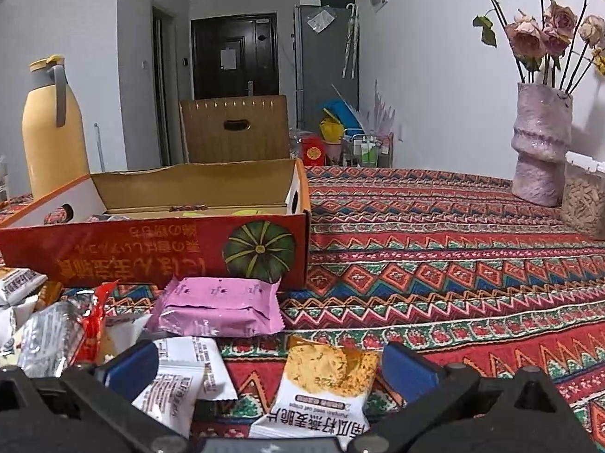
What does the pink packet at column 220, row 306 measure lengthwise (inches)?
approx. 3.5 inches
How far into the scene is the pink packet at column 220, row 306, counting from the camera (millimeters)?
approx. 235 millimeters
